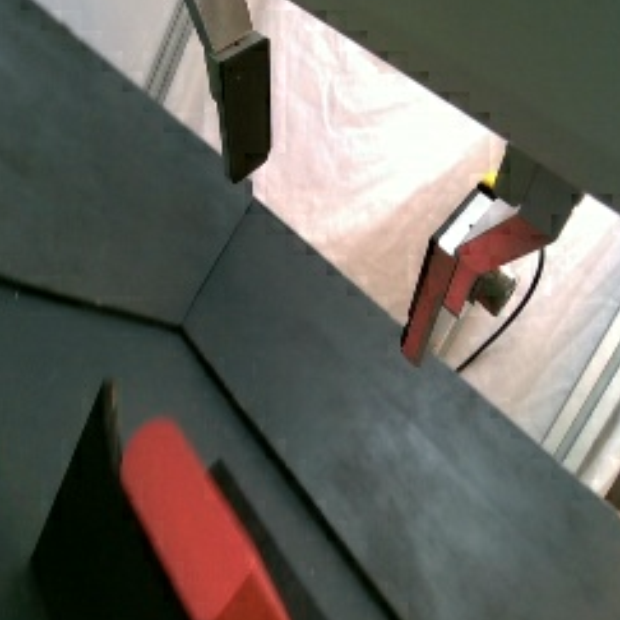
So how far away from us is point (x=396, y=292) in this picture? about 58.0cm
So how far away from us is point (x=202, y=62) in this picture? about 90.3cm
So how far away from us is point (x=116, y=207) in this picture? about 41.2cm
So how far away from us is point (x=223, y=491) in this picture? about 24.6cm
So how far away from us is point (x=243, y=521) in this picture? about 23.6cm
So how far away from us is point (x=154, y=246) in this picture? about 44.9cm
